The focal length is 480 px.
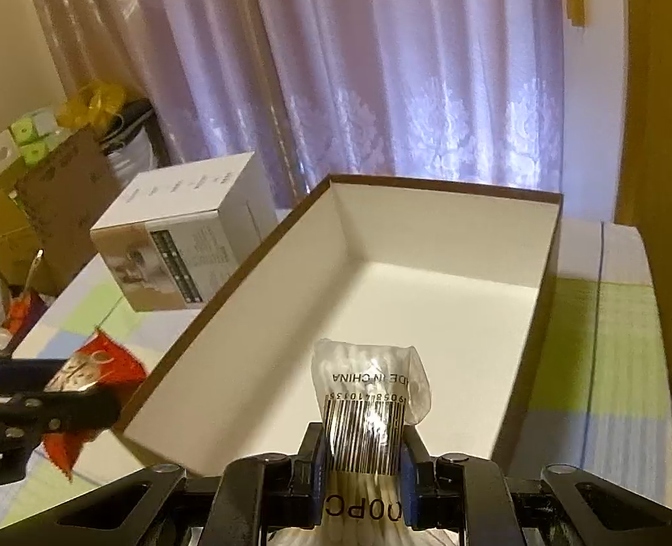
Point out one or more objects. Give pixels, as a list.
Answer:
- brown box [532,351]

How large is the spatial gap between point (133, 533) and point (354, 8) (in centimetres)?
147.6

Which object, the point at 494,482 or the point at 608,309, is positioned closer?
the point at 494,482

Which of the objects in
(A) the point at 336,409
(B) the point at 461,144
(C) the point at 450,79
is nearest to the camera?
(A) the point at 336,409

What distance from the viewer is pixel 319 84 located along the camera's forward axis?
146.9 centimetres

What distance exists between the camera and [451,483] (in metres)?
0.094

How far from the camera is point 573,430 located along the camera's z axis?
13.75 inches

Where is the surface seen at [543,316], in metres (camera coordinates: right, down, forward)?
(0.157, 0.031, 0.347)

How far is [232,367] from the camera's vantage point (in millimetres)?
417

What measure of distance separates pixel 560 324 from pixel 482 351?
8.6 centimetres

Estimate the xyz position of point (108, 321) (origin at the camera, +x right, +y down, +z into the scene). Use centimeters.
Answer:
(-30.7, 6.0, 60.5)

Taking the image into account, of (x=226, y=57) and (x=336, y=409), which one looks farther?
(x=226, y=57)

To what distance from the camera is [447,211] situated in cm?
47.8

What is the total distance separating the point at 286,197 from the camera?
5.636ft

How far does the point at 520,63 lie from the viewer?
47.60 inches

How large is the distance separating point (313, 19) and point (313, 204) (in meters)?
1.079

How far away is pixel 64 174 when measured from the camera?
1.249 meters

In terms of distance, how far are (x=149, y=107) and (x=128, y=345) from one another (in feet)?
4.379
